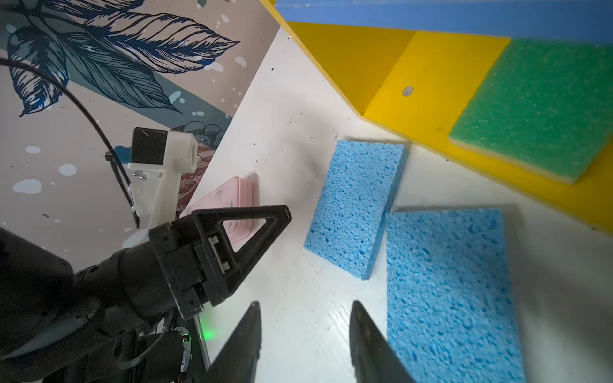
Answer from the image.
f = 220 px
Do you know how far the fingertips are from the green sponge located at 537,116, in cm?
17.1 cm
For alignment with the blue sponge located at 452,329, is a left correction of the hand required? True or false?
false
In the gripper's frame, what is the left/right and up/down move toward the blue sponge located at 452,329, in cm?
9.7 cm right, 5.3 cm down
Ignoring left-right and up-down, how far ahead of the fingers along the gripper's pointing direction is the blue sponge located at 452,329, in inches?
1.0 in
